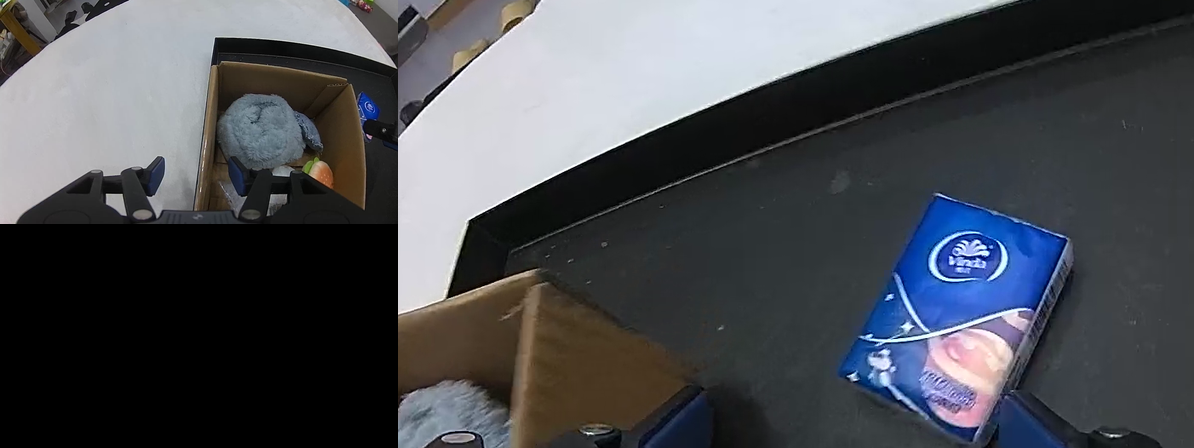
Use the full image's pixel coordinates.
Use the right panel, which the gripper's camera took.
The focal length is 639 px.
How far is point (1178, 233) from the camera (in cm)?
17.9
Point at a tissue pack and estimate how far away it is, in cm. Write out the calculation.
Location: (954, 315)
Endpoints: (909, 413), (1015, 216)
Size in the image = √((1015 − 909)² + (413 − 216)²) = 224 px
Physical size ≈ 6.4 cm
Depth = focal length × physical size ÷ size in the image = 639 × 6.4 ÷ 224 = 18.3 cm
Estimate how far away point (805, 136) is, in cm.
25.4
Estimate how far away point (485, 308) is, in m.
0.167
